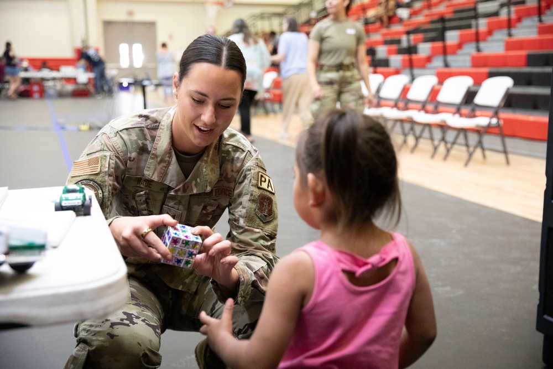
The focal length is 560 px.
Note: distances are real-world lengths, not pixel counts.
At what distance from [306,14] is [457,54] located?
12.3m

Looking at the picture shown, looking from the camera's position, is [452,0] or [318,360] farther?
[452,0]

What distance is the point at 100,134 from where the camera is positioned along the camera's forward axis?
1.49 metres

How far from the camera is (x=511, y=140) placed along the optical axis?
258 inches

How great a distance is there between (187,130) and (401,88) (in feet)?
20.6

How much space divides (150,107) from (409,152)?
658 centimetres

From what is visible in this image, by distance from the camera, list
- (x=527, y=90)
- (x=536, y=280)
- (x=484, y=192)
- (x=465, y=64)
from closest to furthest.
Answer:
1. (x=536, y=280)
2. (x=484, y=192)
3. (x=527, y=90)
4. (x=465, y=64)

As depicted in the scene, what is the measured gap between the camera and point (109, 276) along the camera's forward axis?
0.74 m

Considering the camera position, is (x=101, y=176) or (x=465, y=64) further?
(x=465, y=64)

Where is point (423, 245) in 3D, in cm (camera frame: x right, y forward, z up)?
(87, 329, -36)

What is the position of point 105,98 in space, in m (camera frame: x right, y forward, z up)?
(-4.62, 15.09, 2.34)

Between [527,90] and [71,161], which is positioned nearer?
[71,161]

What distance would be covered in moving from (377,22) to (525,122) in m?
9.17

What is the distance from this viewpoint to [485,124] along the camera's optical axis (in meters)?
5.70

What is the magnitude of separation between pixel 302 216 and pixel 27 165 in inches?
191

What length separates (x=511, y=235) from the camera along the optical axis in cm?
348

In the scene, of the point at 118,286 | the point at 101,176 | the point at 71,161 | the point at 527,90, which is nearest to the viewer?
the point at 118,286

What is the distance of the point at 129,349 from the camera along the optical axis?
1.25m

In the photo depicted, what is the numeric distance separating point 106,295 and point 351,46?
4316 millimetres

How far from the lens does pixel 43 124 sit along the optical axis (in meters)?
8.70

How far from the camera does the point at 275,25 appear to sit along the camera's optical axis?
20.9m

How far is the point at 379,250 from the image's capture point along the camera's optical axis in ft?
3.39

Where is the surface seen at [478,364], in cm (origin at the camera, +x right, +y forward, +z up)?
(73, 201, -65)
